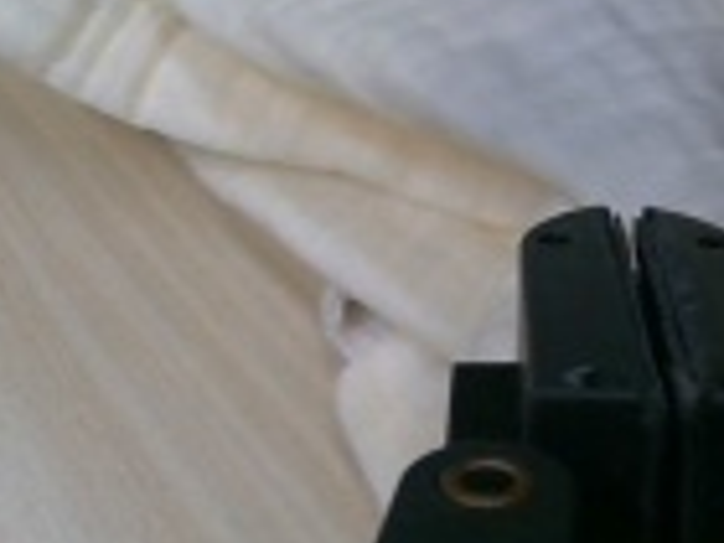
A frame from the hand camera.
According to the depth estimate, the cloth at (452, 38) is 0.161 m from the camera.
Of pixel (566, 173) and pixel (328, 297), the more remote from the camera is pixel (328, 297).
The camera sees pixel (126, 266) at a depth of 0.192 m.
